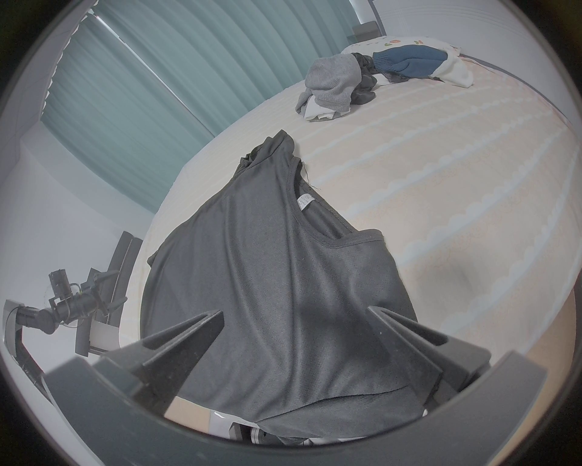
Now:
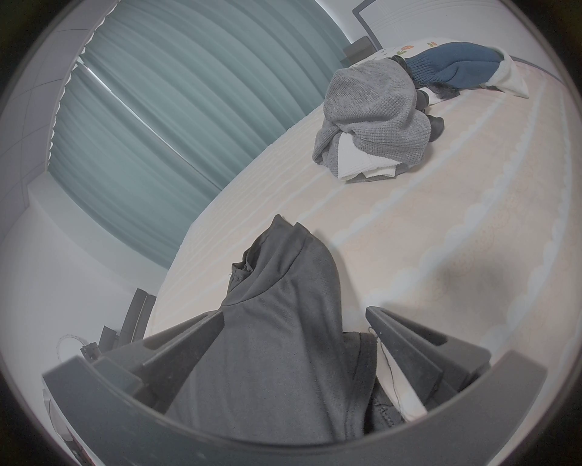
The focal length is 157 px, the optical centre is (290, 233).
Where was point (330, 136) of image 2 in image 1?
[306, 97]
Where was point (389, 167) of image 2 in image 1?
[329, 113]
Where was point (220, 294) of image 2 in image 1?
[224, 183]
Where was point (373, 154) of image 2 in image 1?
[322, 106]
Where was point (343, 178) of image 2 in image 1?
[306, 118]
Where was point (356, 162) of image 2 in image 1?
[314, 110]
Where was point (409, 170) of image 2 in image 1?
[341, 116]
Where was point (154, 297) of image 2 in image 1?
[140, 240]
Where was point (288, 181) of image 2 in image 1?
[277, 123]
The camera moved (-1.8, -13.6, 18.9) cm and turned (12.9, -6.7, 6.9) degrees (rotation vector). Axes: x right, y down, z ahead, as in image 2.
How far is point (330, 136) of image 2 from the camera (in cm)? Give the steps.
Same point in image 1: (306, 97)
Lens distortion: too large to triangulate
Estimated depth ~ 24.5 cm
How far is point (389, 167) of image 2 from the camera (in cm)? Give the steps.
Same point in image 1: (329, 113)
Lens distortion: too large to triangulate
Estimated depth ~ 15.8 cm
